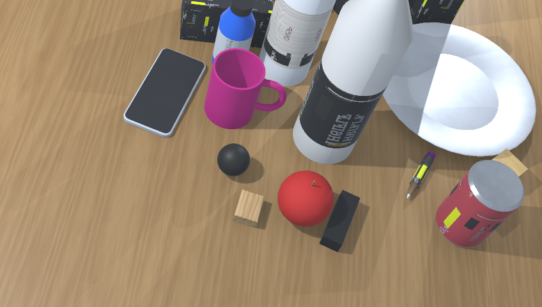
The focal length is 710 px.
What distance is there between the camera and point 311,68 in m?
1.060

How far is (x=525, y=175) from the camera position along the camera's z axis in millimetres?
1032

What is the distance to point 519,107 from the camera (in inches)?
42.82

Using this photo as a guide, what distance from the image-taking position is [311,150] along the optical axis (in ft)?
3.131

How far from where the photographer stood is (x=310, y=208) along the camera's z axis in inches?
33.93

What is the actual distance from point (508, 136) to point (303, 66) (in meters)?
0.325

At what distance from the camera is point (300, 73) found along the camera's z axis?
1016 mm

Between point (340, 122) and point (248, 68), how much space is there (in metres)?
0.155

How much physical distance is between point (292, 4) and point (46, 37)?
0.353 m

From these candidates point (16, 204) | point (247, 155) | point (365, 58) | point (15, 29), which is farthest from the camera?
point (15, 29)

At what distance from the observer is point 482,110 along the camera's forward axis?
3.540ft

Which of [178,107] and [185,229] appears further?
[178,107]

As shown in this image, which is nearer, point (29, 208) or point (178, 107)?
point (29, 208)

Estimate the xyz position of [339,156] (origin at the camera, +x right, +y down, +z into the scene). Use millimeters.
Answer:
(93, 4, 960)

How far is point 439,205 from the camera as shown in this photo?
0.964 m

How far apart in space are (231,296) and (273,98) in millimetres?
309

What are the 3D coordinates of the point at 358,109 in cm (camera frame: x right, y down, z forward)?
(10.8, -5.4, 86.7)
